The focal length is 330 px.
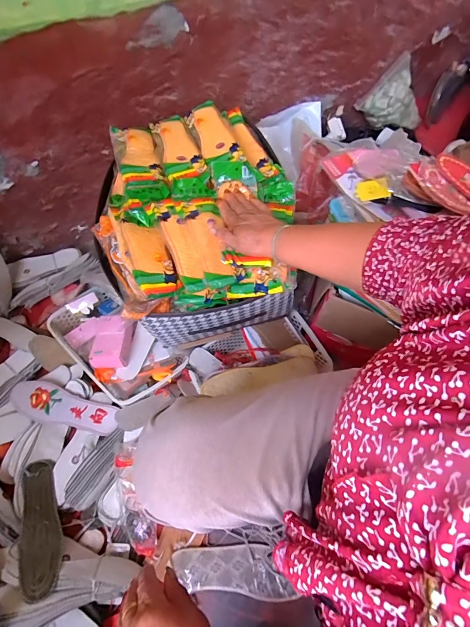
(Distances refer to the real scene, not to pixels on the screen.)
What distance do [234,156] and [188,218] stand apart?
0.161 m

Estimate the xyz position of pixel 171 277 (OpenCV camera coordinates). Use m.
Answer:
(-0.100, -0.058, 0.525)

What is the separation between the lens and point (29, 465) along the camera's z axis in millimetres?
672

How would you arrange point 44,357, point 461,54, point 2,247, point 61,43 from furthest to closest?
point 461,54 → point 2,247 → point 44,357 → point 61,43

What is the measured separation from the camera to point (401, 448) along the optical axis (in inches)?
7.60

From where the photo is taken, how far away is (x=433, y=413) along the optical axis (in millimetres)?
187

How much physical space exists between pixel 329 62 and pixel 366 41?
5.39 inches

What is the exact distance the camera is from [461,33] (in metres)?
1.222

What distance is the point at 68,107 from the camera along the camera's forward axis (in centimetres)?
70.2

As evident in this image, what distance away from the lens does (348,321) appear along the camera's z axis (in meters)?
0.678

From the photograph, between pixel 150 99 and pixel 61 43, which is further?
pixel 150 99

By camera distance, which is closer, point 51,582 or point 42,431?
point 51,582

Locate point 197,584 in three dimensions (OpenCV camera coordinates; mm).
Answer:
(-70, 506, 617)

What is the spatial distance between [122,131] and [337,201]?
0.455 meters

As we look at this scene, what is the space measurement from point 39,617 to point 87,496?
174 mm

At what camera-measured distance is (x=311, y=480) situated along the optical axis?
31.7 centimetres

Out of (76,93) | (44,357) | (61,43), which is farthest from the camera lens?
(44,357)

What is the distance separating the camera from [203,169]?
611 millimetres

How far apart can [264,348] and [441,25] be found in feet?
4.251

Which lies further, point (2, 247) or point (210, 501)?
point (2, 247)

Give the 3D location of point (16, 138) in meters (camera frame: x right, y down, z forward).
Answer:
(-0.463, -0.371, 0.700)

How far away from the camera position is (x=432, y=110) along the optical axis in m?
1.315

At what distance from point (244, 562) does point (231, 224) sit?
64.2 cm
